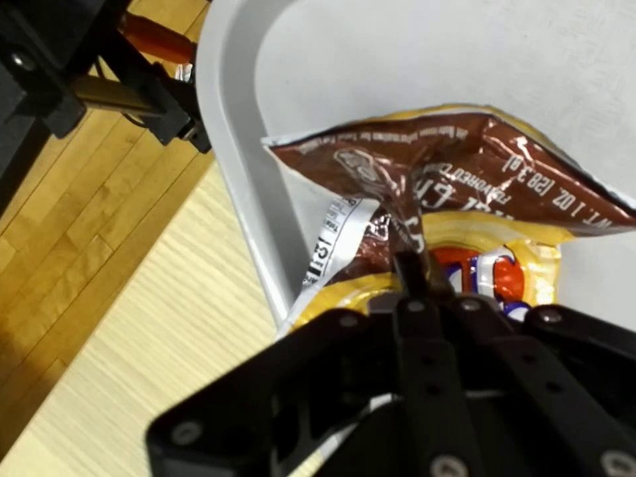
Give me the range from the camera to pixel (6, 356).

I'd say 120.7 centimeters.

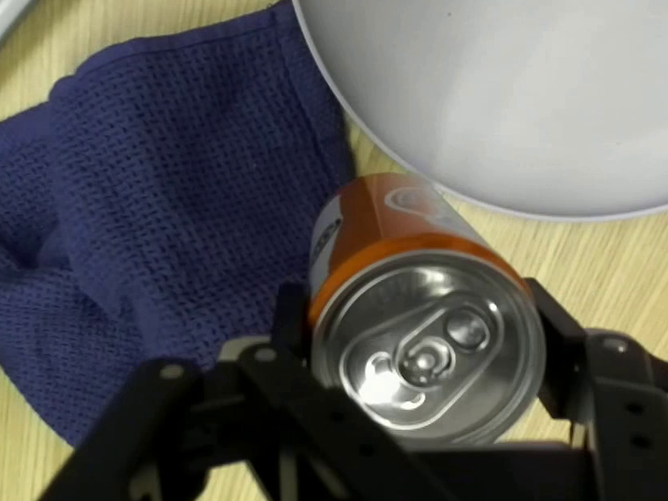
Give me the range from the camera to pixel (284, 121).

I'd say 26.5 centimeters.

